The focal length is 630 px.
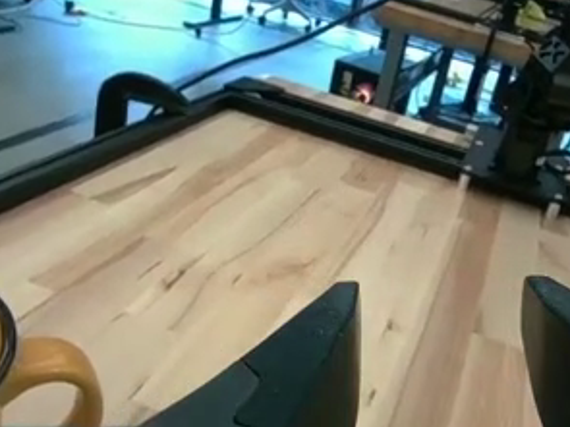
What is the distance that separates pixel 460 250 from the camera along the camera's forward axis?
1.904 feet

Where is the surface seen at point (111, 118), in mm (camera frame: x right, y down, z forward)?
(-190, -107, 735)

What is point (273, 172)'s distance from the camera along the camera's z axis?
2.186ft

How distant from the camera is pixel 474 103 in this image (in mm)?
3077

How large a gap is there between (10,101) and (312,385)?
10.261 feet

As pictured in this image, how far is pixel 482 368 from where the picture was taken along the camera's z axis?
432mm

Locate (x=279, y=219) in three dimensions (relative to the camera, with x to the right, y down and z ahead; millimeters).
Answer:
(-3, 5, 576)

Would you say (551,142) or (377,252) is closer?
(377,252)

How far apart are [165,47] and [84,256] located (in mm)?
3765

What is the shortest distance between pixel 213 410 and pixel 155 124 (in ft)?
2.128

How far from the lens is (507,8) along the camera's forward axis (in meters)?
2.087

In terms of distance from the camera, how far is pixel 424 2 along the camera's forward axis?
2.201m

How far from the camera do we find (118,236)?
507mm

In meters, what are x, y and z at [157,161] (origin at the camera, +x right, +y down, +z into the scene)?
(-0.122, -0.052, 0.640)

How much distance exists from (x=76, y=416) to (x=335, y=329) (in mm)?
230

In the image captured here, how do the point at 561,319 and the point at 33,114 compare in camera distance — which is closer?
the point at 561,319

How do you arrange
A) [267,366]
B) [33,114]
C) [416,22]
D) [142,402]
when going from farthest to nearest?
[33,114], [416,22], [142,402], [267,366]

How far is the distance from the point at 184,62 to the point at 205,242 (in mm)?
3477

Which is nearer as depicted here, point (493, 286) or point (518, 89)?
point (493, 286)

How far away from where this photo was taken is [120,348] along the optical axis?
39.7 cm

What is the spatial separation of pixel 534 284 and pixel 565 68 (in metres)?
0.606

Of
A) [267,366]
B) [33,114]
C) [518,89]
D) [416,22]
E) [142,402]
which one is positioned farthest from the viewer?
[33,114]

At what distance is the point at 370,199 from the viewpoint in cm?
64.9
